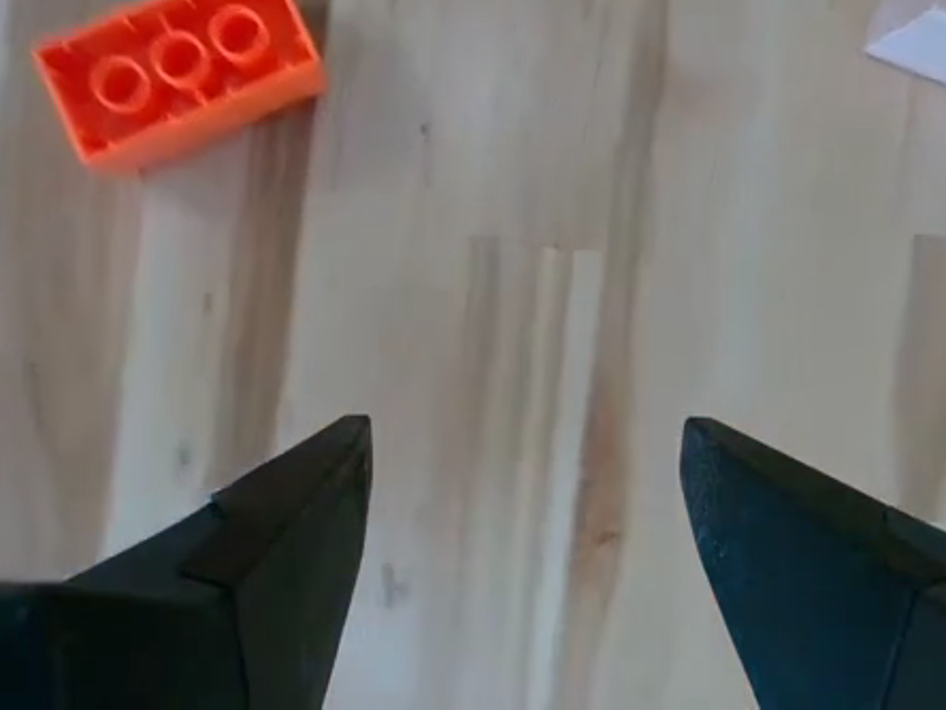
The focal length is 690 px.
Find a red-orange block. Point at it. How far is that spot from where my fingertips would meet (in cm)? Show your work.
Where the fingertips would meet: at (540, 453), depth ≈ 11.0 cm
Red-orange block: at (180, 69), depth ≈ 17.5 cm
Ahead = object depth - fingertip depth = 17.5 - 11.0 = 6.5 cm
Right of the fingertips ≈ -8.6 cm
Down from the fingertips ≈ -8.6 cm
Distance = sqrt(ahead^2 + right^2 + down^2) = sqrt(6.5^2 + (-8.6)^2 + (-8.6)^2) = 13.8 cm
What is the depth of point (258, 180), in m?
0.194
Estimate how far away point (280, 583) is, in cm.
6.8
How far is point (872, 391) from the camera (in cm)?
20.5
